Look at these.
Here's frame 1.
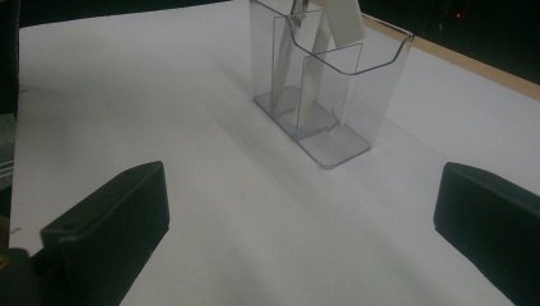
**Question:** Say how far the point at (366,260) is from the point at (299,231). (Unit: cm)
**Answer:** Close to 4.5 centimetres.

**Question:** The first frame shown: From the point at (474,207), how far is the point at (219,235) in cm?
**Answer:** Looks like 14.7 centimetres.

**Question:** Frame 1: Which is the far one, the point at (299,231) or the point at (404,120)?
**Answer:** The more distant is the point at (404,120).

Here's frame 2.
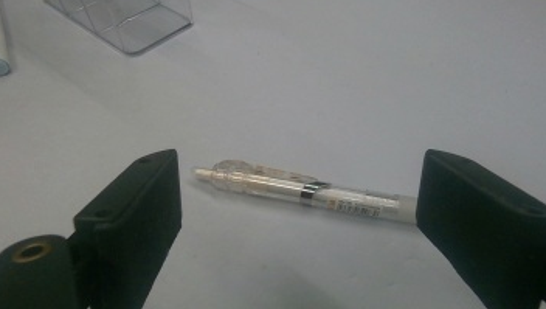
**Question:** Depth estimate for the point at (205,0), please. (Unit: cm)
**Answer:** 27.6 centimetres, roughly.

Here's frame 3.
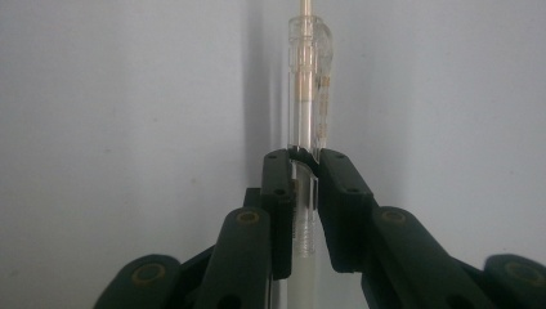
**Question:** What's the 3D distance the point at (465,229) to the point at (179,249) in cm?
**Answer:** About 16.0 centimetres, straight-line.

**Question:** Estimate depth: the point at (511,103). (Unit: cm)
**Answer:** 15.8 centimetres.

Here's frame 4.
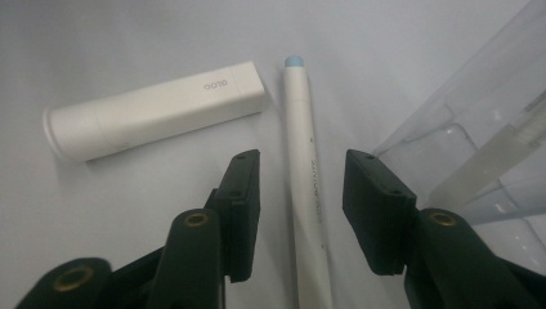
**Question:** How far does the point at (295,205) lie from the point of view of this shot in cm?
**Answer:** Around 12.2 centimetres.

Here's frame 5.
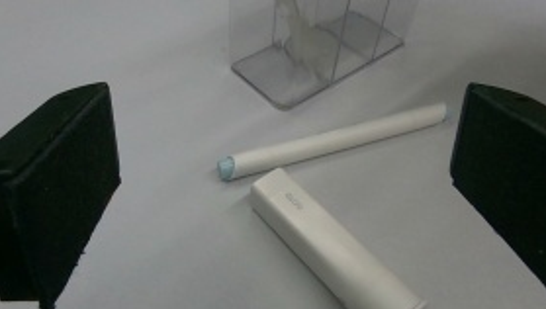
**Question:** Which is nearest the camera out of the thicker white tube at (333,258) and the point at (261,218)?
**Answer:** The thicker white tube at (333,258).

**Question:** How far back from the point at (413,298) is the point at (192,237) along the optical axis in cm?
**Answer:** 3.6 centimetres farther.

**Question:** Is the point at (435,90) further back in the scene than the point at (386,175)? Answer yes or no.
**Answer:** yes

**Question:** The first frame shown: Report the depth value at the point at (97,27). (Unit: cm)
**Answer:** It's about 43.4 centimetres away.

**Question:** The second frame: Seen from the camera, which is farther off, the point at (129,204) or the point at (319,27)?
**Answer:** Probably the point at (319,27).

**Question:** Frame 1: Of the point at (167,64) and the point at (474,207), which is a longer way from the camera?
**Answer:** The point at (167,64), by depth.

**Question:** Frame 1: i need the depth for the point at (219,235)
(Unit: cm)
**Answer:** That's 18.3 centimetres.

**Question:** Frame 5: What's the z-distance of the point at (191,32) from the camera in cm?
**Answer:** Approximately 32.0 centimetres.

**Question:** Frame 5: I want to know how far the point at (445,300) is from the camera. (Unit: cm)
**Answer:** 19.7 centimetres, roughly.

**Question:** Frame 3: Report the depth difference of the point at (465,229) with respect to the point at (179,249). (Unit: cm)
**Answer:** Looks like 3.7 centimetres.

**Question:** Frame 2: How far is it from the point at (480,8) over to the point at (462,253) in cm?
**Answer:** That's roughly 27.3 centimetres.

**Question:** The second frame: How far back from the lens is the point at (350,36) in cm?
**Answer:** Around 24.8 centimetres.

